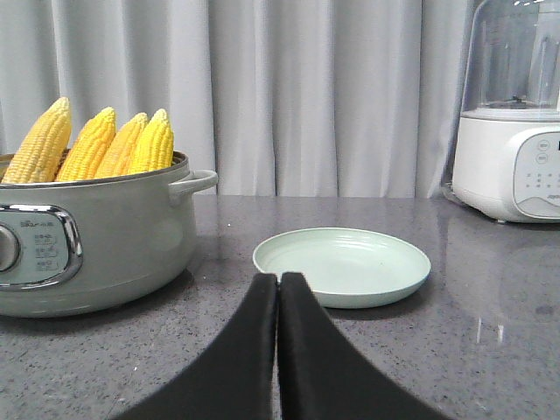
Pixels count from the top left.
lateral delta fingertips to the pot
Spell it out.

Sixteen centimetres left

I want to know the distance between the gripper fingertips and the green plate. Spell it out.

Forty centimetres

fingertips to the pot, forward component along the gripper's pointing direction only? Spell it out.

Twenty-three centimetres

